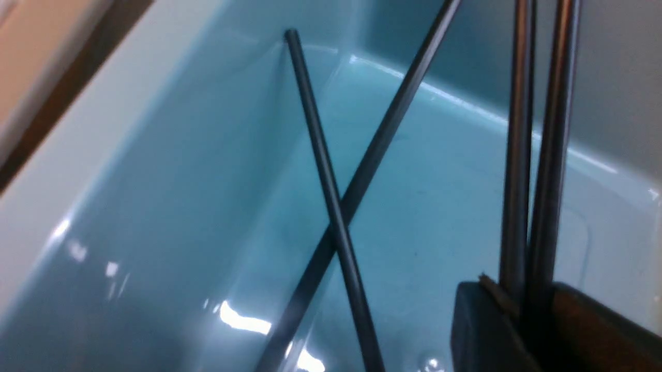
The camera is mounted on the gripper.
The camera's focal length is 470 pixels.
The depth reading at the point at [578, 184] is 221 millimeters.
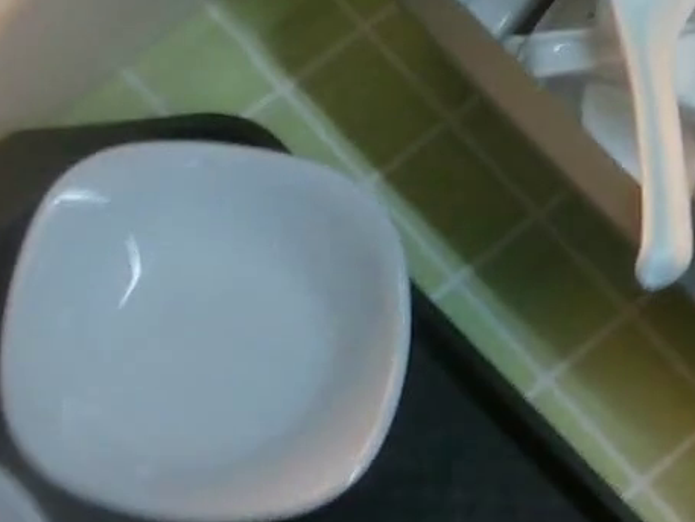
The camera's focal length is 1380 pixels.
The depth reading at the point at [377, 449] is 452 millimeters.
